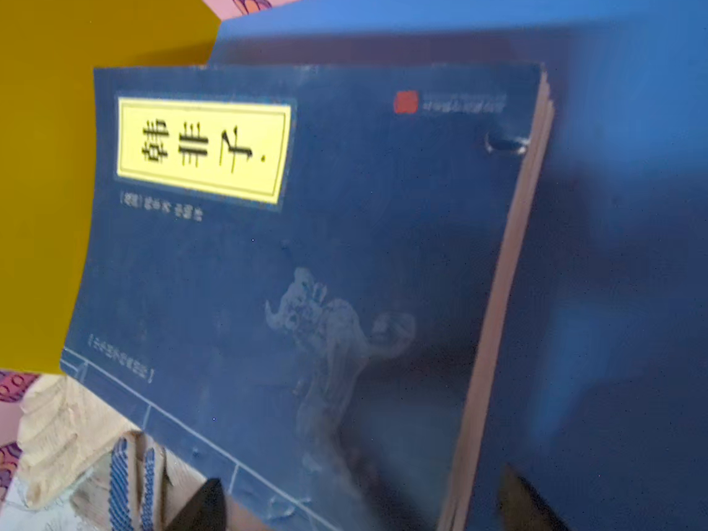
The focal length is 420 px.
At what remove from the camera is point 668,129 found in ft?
0.376

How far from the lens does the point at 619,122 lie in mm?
122

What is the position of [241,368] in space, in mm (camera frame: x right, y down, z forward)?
(-37, 32, 138)

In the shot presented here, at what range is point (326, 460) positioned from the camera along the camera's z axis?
0.116m

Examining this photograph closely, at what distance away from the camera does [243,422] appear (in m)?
0.134

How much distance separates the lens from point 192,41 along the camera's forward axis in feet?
0.769

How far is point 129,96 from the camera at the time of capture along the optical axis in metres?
0.185

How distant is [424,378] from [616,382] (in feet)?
0.160

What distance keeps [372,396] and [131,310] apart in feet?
0.384

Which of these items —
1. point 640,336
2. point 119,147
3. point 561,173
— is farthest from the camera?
point 119,147

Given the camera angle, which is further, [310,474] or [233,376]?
[233,376]

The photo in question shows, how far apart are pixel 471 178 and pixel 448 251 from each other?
1.8 cm

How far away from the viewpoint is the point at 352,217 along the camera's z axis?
0.124 meters

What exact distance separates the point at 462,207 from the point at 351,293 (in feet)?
0.126

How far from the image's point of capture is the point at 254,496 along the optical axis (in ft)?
0.411

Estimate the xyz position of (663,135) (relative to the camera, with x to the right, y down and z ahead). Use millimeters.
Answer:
(86, -34, 115)

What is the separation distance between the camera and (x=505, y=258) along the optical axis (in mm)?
106

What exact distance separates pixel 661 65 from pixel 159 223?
0.181 meters

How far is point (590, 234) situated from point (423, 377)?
6.2cm

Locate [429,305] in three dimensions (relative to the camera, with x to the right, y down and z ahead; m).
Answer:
(0.020, 0.010, 0.108)

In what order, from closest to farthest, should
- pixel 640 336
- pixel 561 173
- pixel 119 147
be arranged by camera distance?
1. pixel 640 336
2. pixel 561 173
3. pixel 119 147
